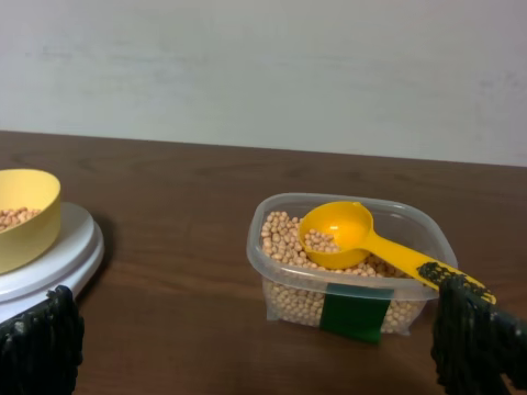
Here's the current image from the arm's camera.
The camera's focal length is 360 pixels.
Prompt: Gripper needs to go left or right to reach the yellow plastic scoop? Tell me briefly.
Response: Right, judging by the image.

Prompt: Sideways move to line up with the pale yellow bowl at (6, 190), please. Reply in plain English.
Response: 239 millimetres to the left to line up with the pale yellow bowl.

Prompt: What's the z-distance of the yellow plastic scoop from the camera? Tell me briefly.
Response: The yellow plastic scoop sits about 325 millimetres away.

